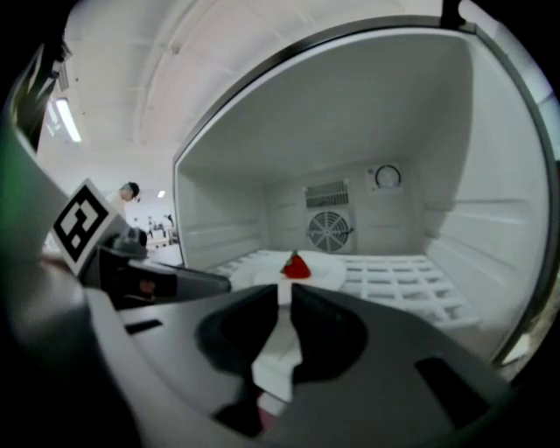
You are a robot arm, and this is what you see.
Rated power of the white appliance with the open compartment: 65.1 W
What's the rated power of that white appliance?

The white appliance is rated at 65.1 W.

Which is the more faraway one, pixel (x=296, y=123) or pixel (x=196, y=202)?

pixel (x=196, y=202)

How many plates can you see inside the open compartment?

There is one plate inside the compartment.

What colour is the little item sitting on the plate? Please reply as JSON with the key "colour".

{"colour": "red"}

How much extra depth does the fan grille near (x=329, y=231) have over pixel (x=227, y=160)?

~0.055 m

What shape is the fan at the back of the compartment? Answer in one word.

Round

